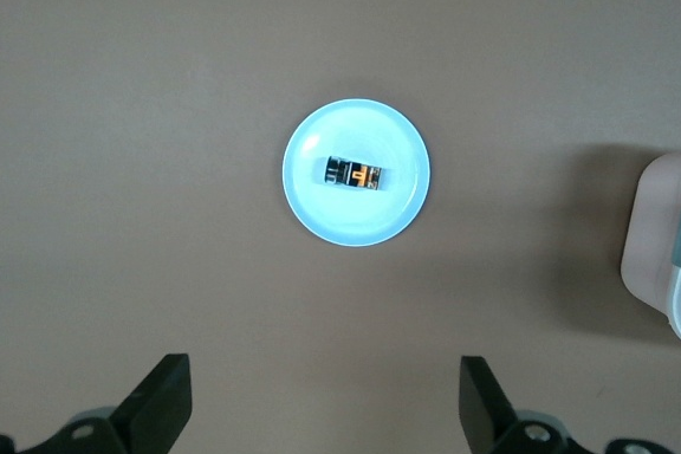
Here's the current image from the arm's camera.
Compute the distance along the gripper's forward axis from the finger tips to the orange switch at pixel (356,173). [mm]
404 mm
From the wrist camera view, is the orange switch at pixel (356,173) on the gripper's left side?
No
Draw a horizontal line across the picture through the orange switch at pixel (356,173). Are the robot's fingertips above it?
No
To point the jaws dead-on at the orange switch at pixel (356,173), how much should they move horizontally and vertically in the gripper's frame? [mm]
Right 13 mm and up 70 mm
